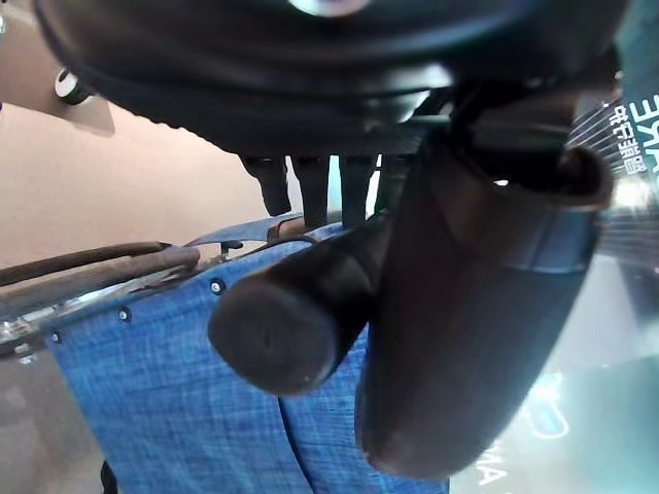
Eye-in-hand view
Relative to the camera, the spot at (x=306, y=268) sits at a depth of 7.1 cm.
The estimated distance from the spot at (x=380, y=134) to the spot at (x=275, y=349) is 5.1 cm.
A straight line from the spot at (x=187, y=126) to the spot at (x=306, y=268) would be 4.0 cm long.
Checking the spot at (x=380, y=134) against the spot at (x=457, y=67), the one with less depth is the spot at (x=457, y=67).
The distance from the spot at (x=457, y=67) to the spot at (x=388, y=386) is 5.7 cm.
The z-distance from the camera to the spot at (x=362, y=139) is 7.1 cm.
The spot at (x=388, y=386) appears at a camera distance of 6.2 cm.
